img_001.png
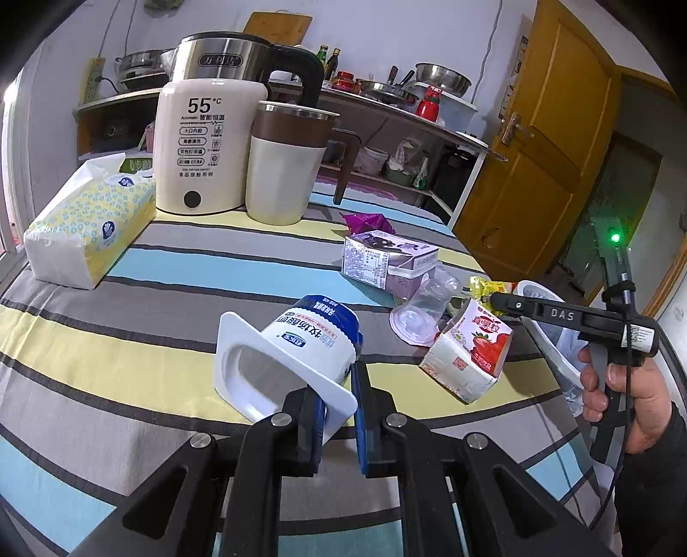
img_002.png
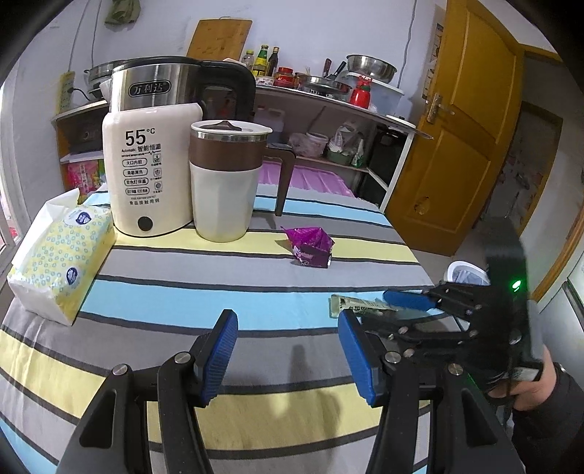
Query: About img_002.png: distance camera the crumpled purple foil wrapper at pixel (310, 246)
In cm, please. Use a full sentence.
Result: Relative to the camera, the crumpled purple foil wrapper at pixel (310, 246) sits at a depth of 24.1 cm.
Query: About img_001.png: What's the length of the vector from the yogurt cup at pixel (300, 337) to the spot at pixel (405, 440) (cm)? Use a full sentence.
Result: Measured in 3D, the distance from the yogurt cup at pixel (300, 337) to the spot at pixel (405, 440) is 5.8 cm.
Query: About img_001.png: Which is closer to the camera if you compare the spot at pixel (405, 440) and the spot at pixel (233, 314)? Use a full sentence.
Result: Measured from the camera, the closer of the spot at pixel (405, 440) and the spot at pixel (233, 314) is the spot at pixel (405, 440).
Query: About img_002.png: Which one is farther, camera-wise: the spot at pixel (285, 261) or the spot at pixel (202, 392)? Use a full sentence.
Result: Out of the spot at pixel (285, 261) and the spot at pixel (202, 392), the one further from the camera is the spot at pixel (285, 261).
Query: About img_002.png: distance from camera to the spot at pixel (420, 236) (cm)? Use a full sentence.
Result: The distance between the lens and the spot at pixel (420, 236) is 129.3 cm.
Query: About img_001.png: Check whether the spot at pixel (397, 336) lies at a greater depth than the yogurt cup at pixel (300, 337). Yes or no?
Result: yes
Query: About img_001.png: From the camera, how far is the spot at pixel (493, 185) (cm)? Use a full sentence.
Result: The distance from the camera to the spot at pixel (493, 185) comes out to 101.6 cm.
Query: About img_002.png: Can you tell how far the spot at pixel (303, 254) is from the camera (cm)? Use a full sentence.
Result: The distance between the lens and the spot at pixel (303, 254) is 24.7 cm.
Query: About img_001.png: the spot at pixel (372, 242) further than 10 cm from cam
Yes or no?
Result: yes
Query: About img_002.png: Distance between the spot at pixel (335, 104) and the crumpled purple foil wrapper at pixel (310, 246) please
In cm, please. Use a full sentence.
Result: distance from the spot at pixel (335, 104) to the crumpled purple foil wrapper at pixel (310, 246) is roughly 79.0 cm
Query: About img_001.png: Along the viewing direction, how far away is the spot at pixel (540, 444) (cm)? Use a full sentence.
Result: Looking through the camera, the spot at pixel (540, 444) is about 14.5 cm away.
